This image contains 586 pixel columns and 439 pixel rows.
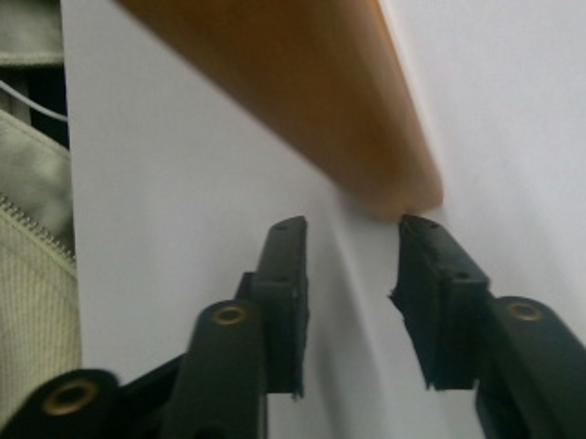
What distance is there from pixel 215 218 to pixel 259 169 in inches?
0.94

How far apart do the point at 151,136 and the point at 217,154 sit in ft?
0.083

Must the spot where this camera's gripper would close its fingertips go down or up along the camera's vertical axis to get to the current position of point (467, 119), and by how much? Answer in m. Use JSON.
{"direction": "up", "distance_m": 0.046}

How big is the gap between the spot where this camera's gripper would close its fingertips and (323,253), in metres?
0.027

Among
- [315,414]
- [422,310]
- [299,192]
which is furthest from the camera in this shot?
[299,192]

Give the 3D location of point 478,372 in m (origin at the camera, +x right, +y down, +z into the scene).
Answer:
(0.034, 0.028, 0.070)

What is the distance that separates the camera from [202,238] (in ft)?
0.454

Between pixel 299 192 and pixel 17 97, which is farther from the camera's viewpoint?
pixel 17 97

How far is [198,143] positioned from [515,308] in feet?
0.389

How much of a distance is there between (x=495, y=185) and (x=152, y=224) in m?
0.125

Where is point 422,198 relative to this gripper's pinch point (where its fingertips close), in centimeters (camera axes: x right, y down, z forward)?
(2.2, -1.3, 0.3)

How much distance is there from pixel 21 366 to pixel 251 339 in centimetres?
13.8

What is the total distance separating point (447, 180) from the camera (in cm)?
14.6

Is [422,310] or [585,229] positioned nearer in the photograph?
[422,310]

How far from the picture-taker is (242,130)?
0.494ft

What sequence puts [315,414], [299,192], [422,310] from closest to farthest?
[422,310] < [315,414] < [299,192]

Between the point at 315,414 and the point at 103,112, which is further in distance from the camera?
the point at 103,112

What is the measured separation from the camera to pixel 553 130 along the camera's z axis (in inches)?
5.97

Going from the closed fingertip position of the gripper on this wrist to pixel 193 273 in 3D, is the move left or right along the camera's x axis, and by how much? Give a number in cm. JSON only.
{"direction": "left", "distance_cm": 4.9}

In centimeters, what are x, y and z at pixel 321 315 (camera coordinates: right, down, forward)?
(1.0, 3.2, 13.1)

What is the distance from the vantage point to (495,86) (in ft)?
0.517

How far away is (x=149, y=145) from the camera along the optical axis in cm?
14.8

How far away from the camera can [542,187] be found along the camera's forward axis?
14.5 cm

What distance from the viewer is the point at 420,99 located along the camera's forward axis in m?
0.155

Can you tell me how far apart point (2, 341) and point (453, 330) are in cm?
16.2

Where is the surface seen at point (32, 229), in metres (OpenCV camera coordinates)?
(-0.098, 0.004, 0.157)

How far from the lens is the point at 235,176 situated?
14.5 centimetres
